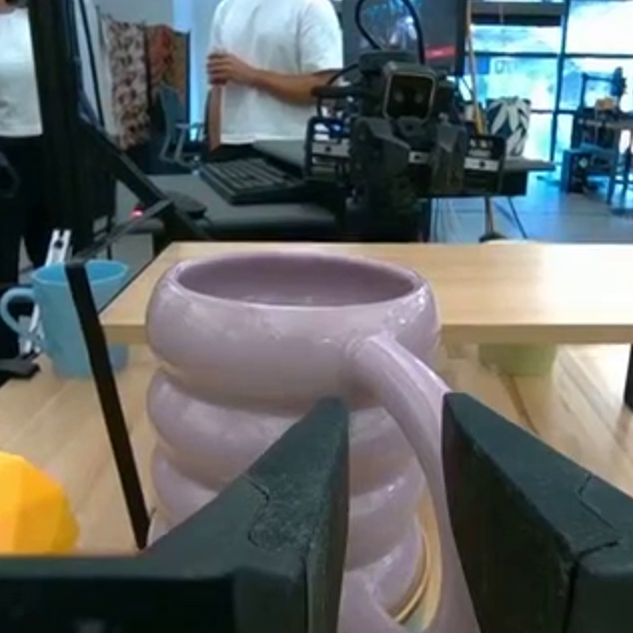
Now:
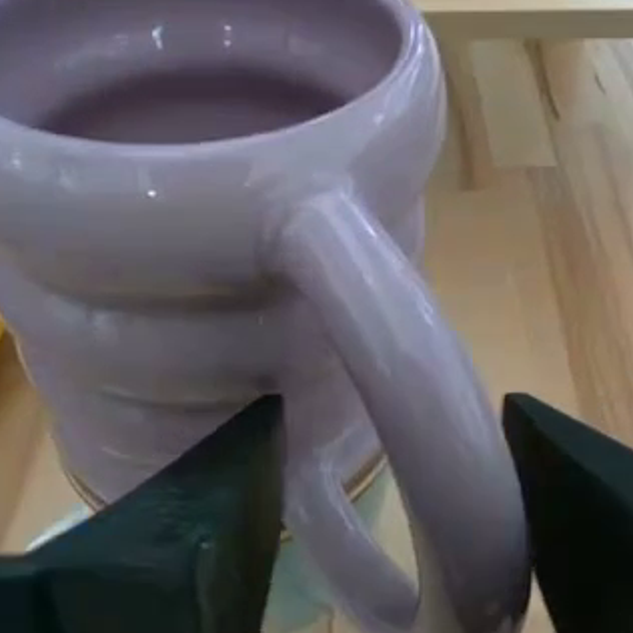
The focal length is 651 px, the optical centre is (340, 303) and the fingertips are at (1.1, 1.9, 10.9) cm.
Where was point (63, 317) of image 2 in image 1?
[209, 426]
